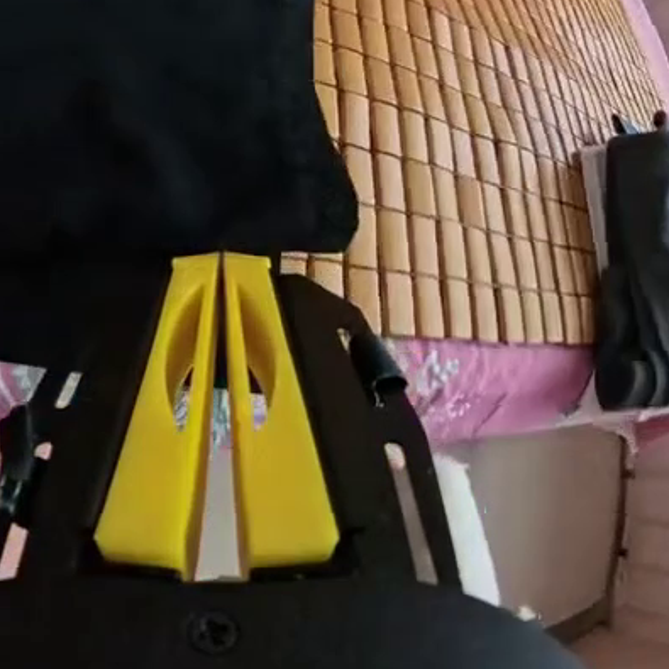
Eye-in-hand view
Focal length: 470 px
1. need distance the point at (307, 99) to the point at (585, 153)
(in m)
0.289 m
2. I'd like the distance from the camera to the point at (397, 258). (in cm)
29.0 cm
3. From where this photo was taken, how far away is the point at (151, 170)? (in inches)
8.6 in
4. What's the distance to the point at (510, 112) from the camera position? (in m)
0.372 m
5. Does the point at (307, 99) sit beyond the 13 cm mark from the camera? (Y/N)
Y
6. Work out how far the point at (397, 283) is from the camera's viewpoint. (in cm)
28.7 cm
